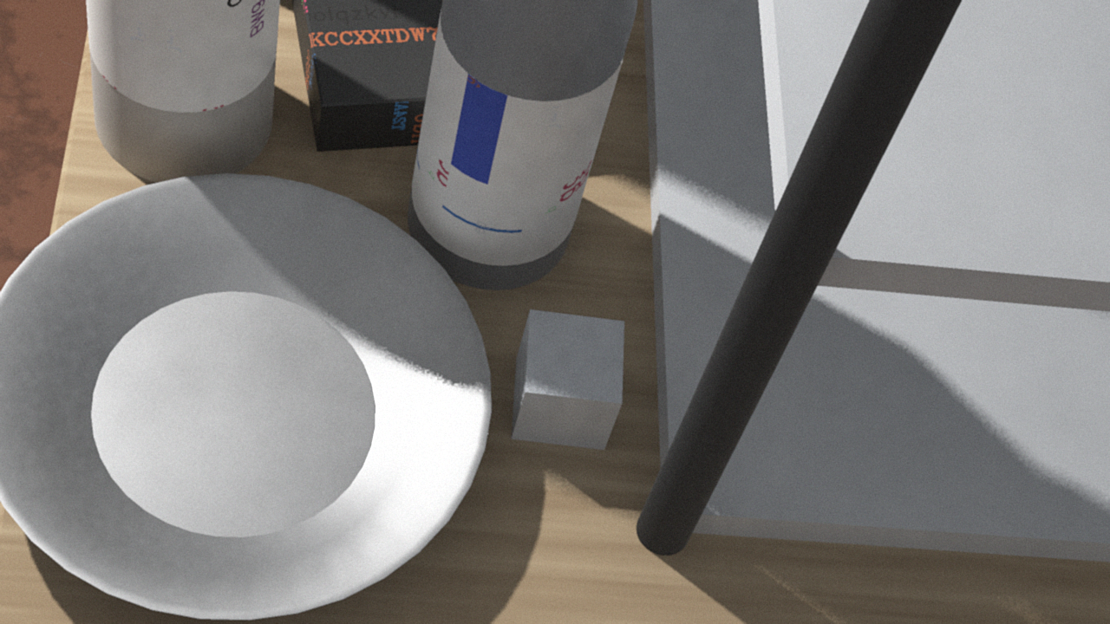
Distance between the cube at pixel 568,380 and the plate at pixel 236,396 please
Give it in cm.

The plate at pixel 236,396 lies at a distance from the cube at pixel 568,380 of about 10.4 centimeters.

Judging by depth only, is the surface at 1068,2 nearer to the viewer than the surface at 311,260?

Yes.

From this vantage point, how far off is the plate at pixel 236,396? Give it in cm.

The scene depth at the plate at pixel 236,396 is 59.4 centimeters.

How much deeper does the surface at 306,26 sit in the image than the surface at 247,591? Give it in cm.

Along the optical axis, the surface at 306,26 is offset behind the surface at 247,591 by 10.6 centimeters.

